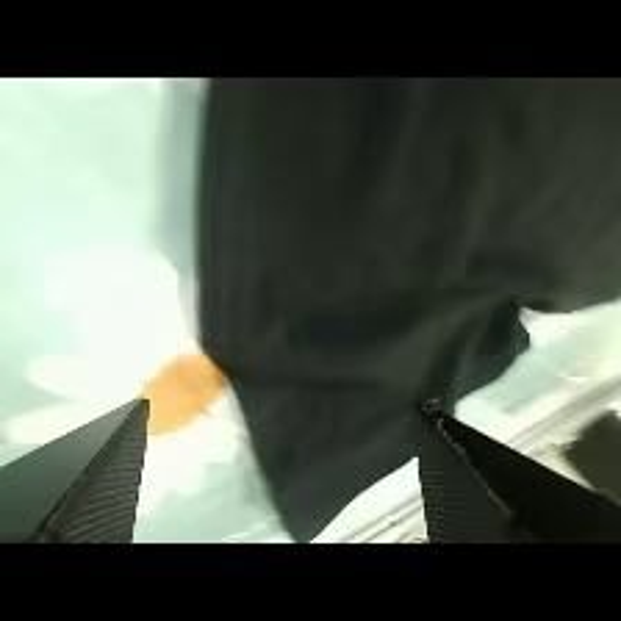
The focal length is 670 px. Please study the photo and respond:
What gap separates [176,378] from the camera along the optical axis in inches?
8.77

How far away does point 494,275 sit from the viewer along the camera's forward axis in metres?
0.328

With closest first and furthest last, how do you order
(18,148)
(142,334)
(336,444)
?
(18,148), (142,334), (336,444)

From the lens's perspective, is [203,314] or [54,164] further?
[203,314]

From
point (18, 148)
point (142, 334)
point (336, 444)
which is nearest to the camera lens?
point (18, 148)

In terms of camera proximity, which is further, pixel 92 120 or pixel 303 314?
pixel 303 314

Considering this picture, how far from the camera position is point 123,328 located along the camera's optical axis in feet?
0.638

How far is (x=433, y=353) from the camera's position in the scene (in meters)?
0.340

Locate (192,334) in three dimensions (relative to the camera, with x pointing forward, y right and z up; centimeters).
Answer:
(21.6, -3.1, -0.4)

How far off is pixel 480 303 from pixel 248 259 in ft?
0.552

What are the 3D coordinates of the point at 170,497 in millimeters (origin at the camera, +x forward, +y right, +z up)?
(262, -47, -70)

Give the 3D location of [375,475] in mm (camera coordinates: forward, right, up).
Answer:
(389, 50, -90)

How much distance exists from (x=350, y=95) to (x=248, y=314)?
7.8 centimetres

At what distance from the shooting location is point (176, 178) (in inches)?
6.95

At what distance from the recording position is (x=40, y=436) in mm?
197

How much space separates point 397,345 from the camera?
305mm

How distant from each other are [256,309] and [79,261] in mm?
71

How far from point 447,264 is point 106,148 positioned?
0.175 m

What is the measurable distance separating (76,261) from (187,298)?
42mm

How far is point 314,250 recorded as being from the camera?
230mm

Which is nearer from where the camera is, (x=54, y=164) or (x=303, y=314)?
(x=54, y=164)

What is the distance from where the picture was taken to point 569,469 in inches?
25.74

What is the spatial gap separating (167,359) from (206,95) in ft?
0.279
